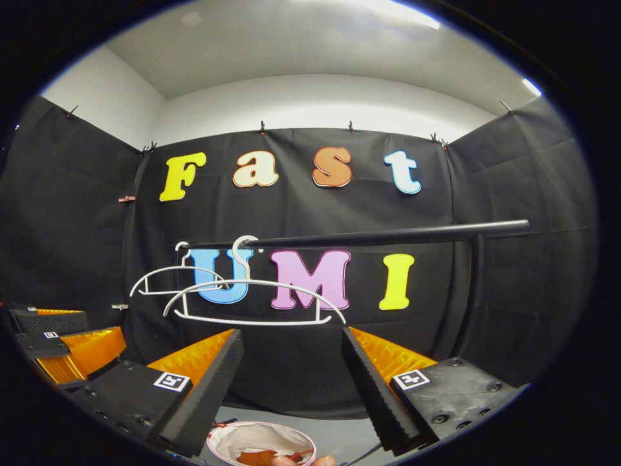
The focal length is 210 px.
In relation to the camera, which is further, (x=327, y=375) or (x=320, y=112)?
(x=320, y=112)

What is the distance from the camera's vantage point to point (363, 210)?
0.978 meters

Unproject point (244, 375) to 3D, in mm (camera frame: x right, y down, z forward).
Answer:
(-325, 857, 802)

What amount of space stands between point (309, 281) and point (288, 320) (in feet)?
0.756

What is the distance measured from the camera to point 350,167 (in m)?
1.028

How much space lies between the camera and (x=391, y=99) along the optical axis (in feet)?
4.571

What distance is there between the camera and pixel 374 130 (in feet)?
3.815

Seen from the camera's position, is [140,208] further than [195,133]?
No

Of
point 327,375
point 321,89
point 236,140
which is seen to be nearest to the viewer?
point 327,375

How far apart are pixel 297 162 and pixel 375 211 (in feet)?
1.591

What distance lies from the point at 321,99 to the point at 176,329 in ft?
6.594

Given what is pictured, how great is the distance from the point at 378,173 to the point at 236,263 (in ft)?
2.935

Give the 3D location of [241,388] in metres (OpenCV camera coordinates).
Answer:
(-0.355, 0.984, 0.785)

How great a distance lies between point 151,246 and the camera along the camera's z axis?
0.874 meters

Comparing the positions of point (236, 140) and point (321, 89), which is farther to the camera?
point (321, 89)

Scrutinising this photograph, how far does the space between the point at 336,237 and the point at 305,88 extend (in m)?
1.713

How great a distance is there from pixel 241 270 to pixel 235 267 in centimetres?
3.2

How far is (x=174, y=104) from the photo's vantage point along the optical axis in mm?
1141

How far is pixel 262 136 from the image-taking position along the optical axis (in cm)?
105.3

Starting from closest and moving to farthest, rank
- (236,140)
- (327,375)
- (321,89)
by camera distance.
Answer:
1. (327,375)
2. (236,140)
3. (321,89)

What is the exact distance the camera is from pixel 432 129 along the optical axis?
4.083ft

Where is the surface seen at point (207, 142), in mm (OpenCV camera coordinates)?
(-605, -628, 1021)

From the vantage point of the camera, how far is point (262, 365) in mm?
819
